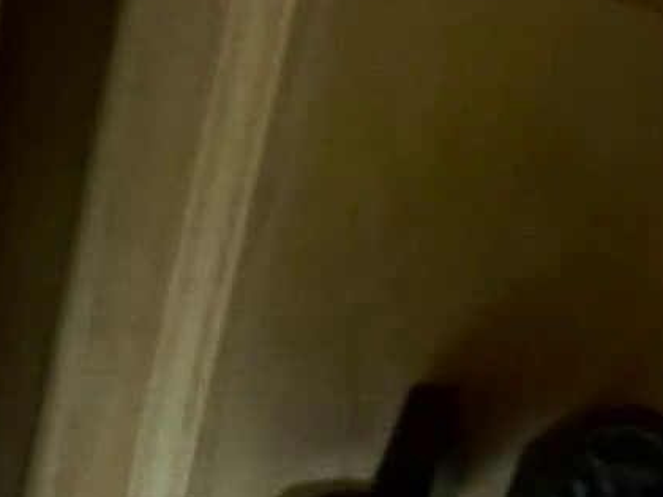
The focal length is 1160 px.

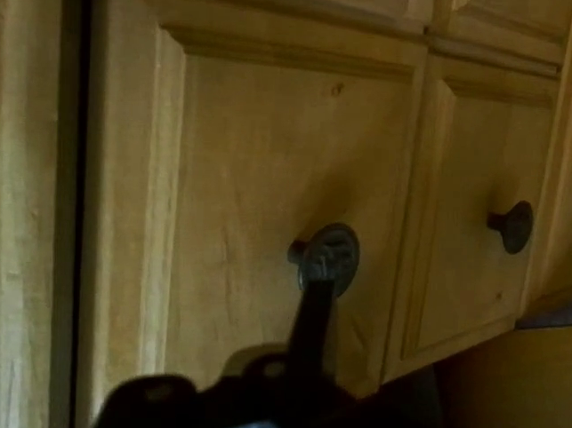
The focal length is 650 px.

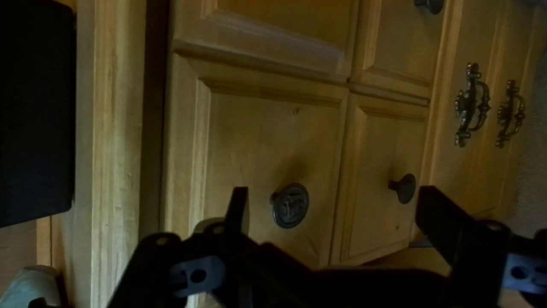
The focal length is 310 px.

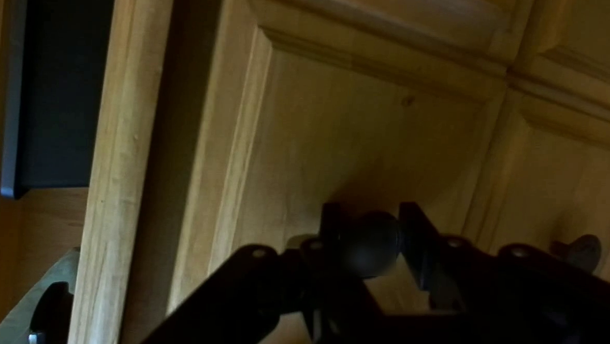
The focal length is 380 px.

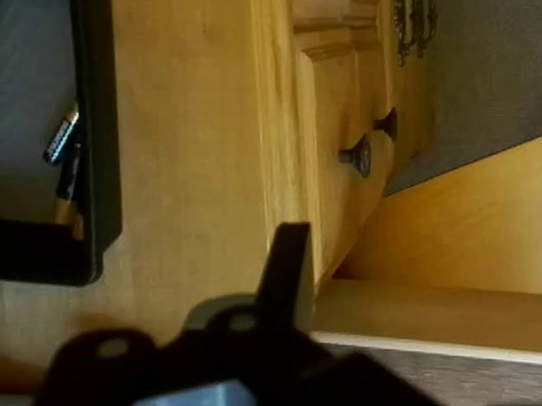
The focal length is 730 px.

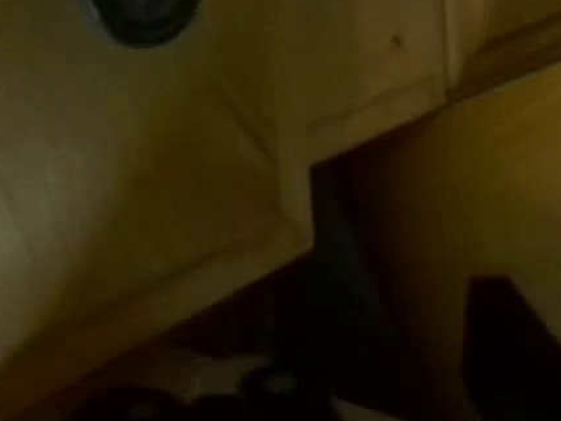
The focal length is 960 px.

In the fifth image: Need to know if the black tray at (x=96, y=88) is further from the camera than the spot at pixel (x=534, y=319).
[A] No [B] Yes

A

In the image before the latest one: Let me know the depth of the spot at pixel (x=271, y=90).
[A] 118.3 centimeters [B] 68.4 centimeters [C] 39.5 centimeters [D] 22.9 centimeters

C

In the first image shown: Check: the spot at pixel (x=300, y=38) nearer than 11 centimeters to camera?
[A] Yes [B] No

B

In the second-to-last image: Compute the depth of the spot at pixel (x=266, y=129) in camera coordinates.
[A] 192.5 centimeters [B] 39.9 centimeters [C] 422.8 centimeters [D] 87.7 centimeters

B

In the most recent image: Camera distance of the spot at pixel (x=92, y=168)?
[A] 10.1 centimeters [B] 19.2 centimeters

B

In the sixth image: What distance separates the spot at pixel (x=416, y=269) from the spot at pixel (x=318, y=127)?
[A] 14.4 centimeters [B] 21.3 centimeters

A

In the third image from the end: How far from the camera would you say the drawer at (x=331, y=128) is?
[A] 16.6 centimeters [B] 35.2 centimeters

A

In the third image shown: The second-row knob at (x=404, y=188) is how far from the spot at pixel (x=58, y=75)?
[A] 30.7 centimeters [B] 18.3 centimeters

A

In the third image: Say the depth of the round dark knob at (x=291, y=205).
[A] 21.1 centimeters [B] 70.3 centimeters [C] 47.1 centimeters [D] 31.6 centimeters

A

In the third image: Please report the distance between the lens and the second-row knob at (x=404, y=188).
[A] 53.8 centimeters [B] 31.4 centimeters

B

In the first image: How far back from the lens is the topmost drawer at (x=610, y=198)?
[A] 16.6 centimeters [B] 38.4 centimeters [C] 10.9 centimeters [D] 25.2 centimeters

A

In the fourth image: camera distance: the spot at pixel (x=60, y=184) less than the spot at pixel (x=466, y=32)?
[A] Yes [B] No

B

